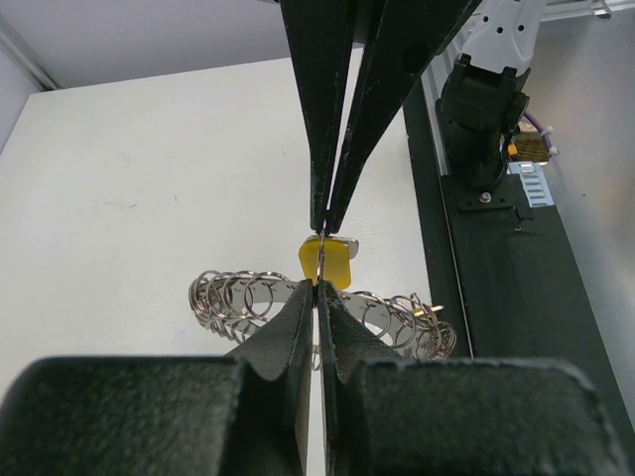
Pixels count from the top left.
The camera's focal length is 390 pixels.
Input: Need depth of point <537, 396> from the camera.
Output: about 3.2 centimeters
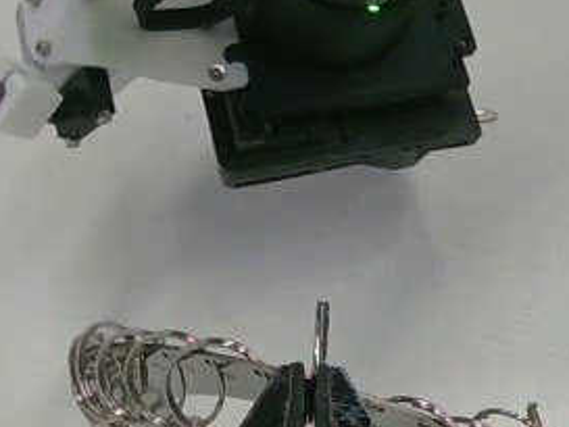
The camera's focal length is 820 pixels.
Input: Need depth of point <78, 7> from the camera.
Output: about 26.6 centimeters
